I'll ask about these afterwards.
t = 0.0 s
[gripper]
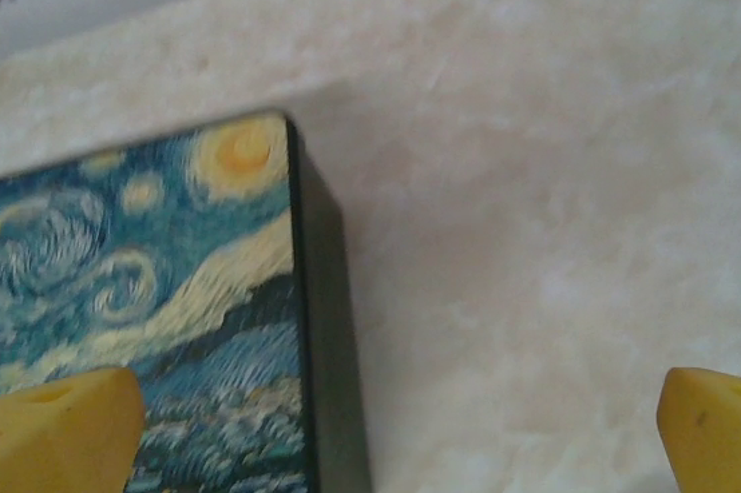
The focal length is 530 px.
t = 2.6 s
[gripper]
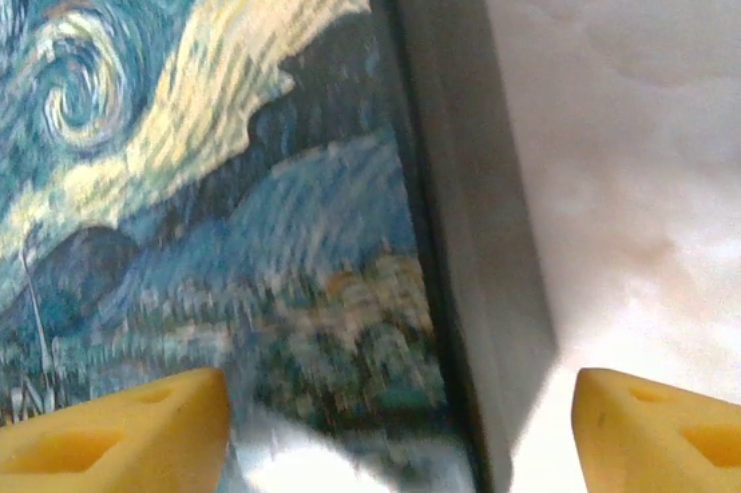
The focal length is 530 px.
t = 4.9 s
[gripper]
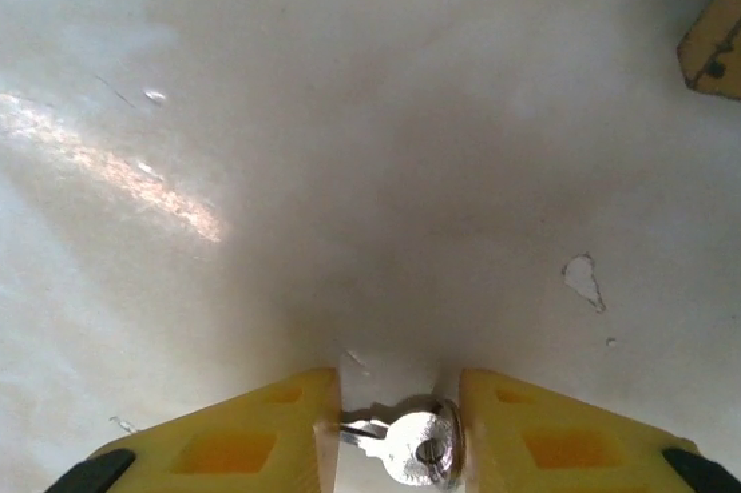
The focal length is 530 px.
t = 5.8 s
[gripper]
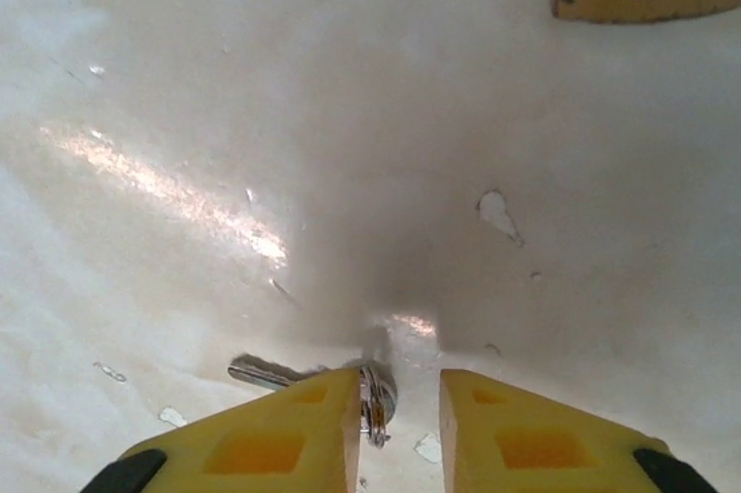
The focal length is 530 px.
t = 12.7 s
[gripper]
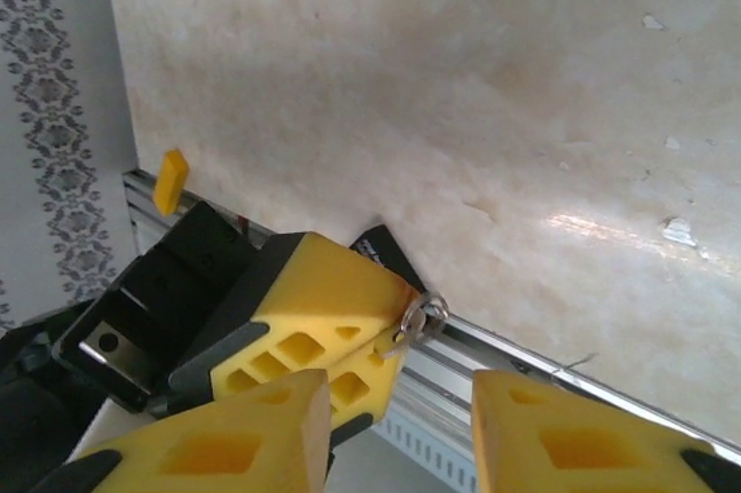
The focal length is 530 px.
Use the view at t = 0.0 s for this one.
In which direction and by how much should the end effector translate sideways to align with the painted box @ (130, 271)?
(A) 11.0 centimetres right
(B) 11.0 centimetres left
(B) 11.0 centimetres left
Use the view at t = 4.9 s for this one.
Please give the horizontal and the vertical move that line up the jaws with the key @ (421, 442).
0.4 centimetres right; 1.0 centimetres down.
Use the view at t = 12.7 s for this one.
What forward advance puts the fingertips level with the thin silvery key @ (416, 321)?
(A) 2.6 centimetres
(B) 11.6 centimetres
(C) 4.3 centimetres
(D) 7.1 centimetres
(C) 4.3 centimetres
